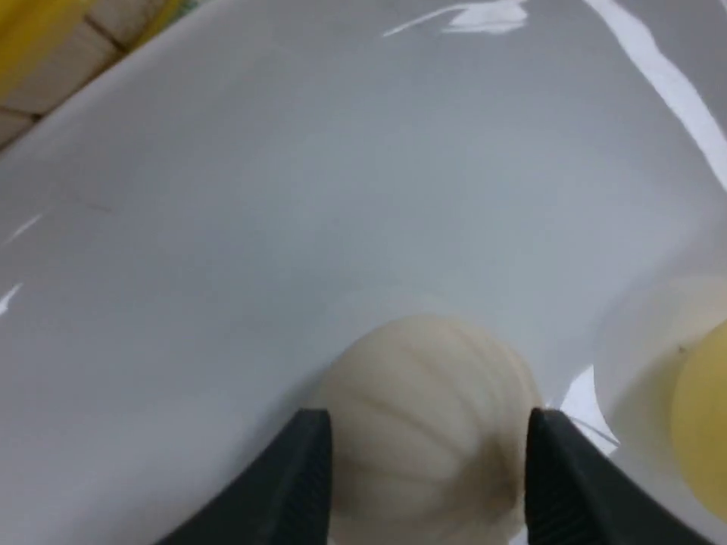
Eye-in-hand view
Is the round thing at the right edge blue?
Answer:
No, it's yellow
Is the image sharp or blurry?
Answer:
Somewhat blurry
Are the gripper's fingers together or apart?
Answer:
Apart
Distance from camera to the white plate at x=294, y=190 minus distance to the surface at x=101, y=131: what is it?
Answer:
Approx. 2.0 centimeters
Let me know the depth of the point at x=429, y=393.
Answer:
Approx. 13.1 centimeters
